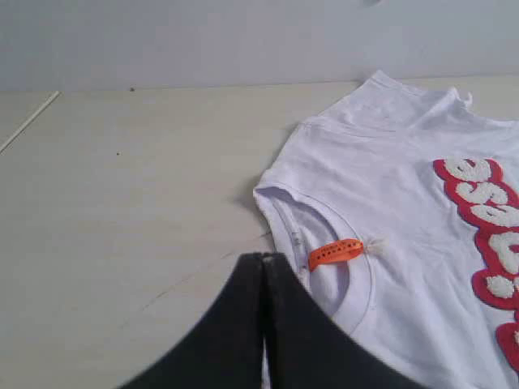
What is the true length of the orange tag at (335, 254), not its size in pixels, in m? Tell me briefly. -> At its longest, the orange tag at (335, 254) measures roughly 0.051 m.
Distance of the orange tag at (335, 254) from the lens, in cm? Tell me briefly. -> The orange tag at (335, 254) has a depth from the camera of 34.8 cm.
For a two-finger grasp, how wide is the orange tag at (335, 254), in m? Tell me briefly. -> Width-wise, the orange tag at (335, 254) comes in at 0.019 m.
